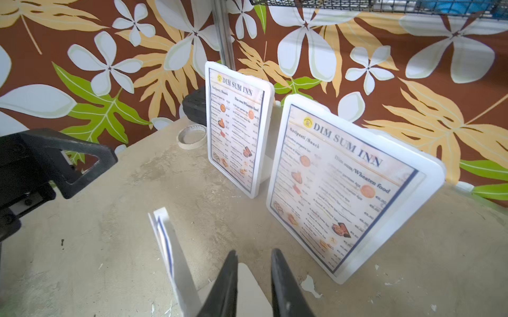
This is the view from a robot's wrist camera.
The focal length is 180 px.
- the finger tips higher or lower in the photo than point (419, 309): Higher
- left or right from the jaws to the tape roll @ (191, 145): Left
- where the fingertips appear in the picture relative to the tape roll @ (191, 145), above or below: Below
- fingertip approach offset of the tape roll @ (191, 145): 0.392 m
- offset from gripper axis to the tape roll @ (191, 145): Left: 0.174 m / down: 0.104 m
